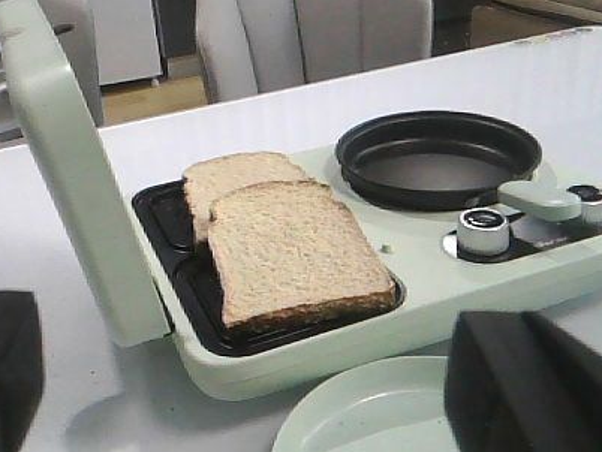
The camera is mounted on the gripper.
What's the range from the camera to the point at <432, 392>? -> 18.6 in.
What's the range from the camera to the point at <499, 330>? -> 4.1 in.
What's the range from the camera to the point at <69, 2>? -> 62.1 in.
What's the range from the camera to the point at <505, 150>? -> 25.3 in.
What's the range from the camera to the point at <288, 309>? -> 17.4 in.
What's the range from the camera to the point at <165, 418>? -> 18.5 in.
